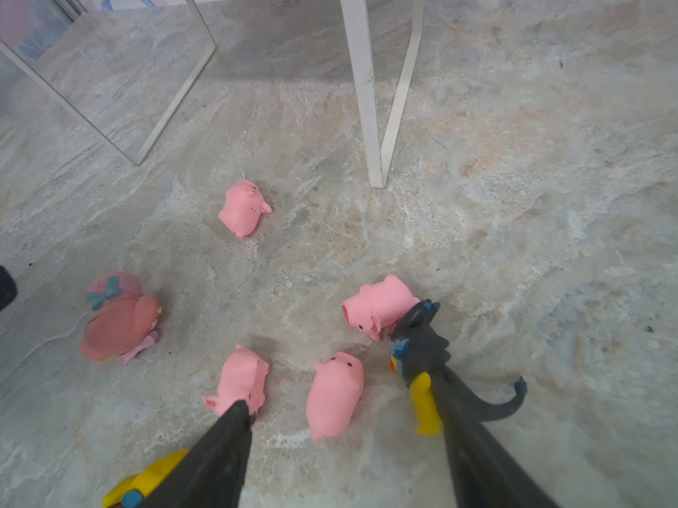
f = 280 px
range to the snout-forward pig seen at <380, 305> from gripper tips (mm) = 92
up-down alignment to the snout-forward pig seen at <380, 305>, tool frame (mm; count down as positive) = 22
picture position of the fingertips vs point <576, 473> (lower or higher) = higher
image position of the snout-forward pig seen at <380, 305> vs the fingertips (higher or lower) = higher
